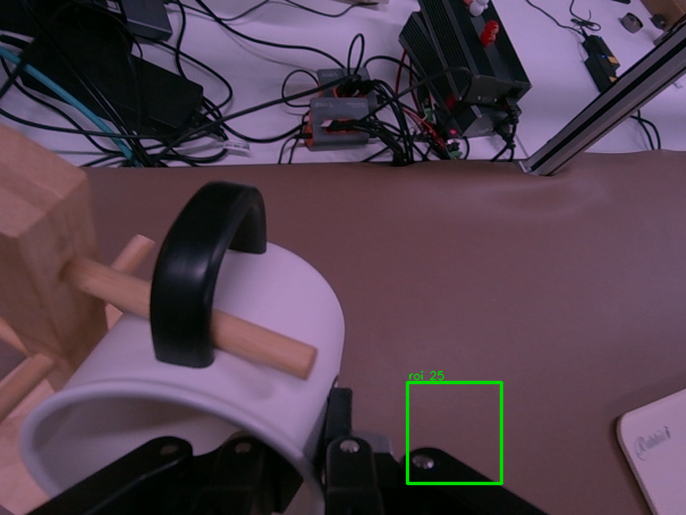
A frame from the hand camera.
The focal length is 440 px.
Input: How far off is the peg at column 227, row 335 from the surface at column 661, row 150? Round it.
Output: approx. 122cm
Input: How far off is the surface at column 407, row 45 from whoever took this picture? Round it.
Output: approx. 81cm
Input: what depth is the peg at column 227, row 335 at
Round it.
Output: approx. 13cm
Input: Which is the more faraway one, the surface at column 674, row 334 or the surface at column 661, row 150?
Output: the surface at column 661, row 150
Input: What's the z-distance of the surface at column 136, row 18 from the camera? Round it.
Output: approx. 57cm
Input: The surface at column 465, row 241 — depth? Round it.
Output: approx. 64cm
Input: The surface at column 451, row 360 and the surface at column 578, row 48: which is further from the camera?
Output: the surface at column 578, row 48
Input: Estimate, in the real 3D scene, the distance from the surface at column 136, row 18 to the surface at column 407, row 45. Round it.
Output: approx. 46cm
